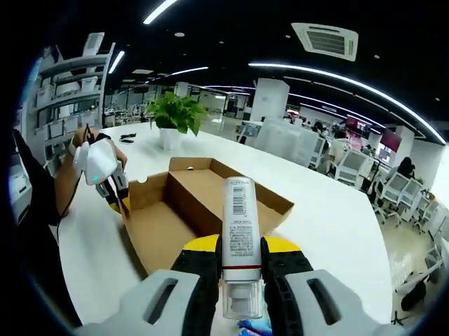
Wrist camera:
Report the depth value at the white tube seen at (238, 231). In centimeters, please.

10.3

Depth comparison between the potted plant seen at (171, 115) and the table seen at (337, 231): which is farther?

potted plant

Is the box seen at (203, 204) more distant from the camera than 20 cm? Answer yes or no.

yes

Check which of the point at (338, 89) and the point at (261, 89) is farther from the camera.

point at (261, 89)

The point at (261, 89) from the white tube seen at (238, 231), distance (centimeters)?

599.3

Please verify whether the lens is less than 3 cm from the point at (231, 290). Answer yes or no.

no

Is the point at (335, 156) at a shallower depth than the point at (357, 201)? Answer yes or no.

no

